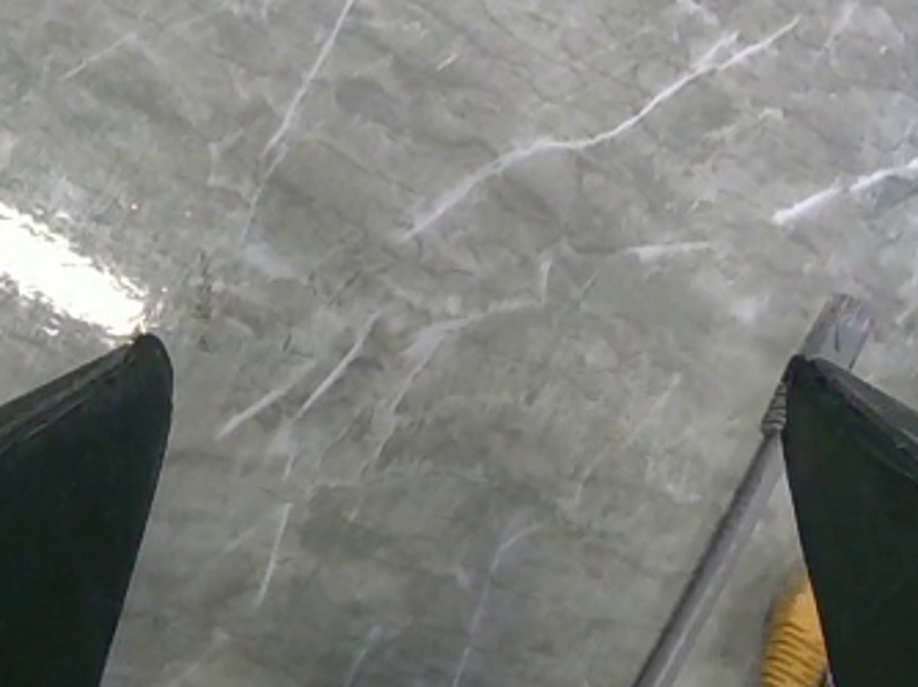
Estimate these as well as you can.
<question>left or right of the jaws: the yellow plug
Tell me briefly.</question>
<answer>Confirmed: right.</answer>
